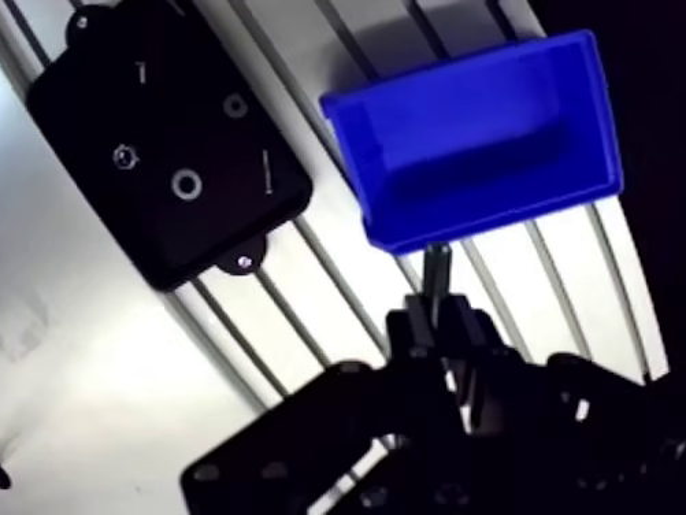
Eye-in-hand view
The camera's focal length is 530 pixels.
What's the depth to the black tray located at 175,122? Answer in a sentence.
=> The black tray located at 175,122 appears at a camera distance of 355 mm.
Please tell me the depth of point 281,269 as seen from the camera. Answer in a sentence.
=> The range from the camera to point 281,269 is 404 mm.
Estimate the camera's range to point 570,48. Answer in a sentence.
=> Measured from the camera, point 570,48 is 284 mm away.
